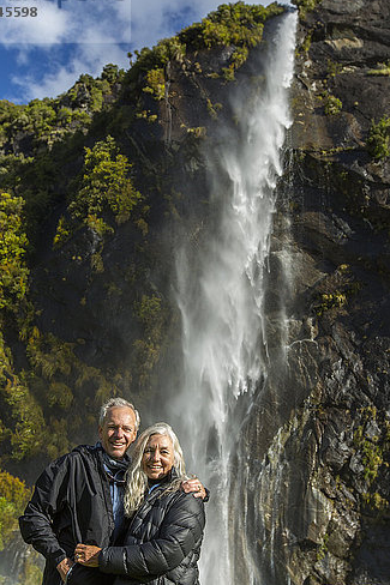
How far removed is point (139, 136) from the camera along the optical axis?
3099 centimetres

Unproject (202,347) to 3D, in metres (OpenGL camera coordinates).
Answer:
(0.31, -2.35, -25.65)

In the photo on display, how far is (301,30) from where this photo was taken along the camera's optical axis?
31690mm

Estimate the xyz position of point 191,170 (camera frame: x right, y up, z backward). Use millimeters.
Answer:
(-173, 5760, -28586)

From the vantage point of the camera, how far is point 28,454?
28.1 meters

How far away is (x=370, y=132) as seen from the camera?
27.2 meters

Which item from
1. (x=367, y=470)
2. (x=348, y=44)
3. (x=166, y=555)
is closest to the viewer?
(x=166, y=555)

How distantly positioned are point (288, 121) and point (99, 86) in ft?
65.0

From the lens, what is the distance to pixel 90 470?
4274 mm

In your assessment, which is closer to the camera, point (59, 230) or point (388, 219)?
point (388, 219)

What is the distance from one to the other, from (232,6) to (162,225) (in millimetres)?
13829

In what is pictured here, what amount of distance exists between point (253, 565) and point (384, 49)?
82.5 feet

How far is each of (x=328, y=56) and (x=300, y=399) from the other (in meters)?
18.2

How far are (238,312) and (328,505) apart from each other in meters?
8.61

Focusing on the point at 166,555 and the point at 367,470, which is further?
the point at 367,470

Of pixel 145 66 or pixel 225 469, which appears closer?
pixel 225 469

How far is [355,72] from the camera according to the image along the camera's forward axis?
30160mm

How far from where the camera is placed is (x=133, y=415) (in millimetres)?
4555

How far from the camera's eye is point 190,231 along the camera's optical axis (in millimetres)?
27885

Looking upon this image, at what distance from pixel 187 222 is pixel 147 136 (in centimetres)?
560

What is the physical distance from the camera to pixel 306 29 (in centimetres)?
3166

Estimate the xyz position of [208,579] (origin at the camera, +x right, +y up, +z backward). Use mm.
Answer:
(458, -9956, -20408)

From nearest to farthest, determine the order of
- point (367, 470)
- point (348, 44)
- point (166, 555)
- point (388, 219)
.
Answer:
1. point (166, 555)
2. point (367, 470)
3. point (388, 219)
4. point (348, 44)
